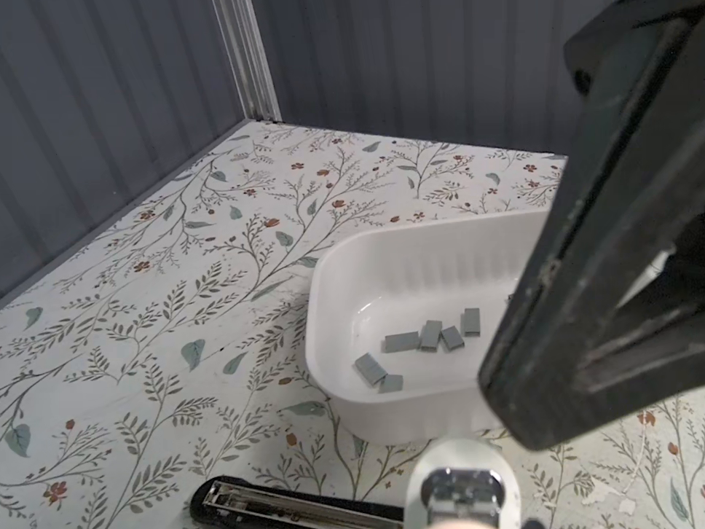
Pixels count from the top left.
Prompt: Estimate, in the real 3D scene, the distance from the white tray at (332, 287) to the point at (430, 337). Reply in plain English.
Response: Roughly 8.6 centimetres.

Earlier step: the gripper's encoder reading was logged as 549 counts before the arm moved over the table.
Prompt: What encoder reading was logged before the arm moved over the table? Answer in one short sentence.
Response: The logged encoder reading was 549 counts.

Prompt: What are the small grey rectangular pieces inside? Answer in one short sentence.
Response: The small grey pieces are in the white plastic container.

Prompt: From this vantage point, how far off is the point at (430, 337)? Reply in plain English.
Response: Somewhere near 39.1 centimetres.

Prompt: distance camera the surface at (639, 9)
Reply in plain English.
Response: Roughly 10.4 centimetres.

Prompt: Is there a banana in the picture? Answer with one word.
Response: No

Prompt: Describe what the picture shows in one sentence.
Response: A white plastic container holding small grey rectangular pieces sits on a surface with a leaf and flower pattern, with dark ribbed panels behind it and a black gripper part in front.

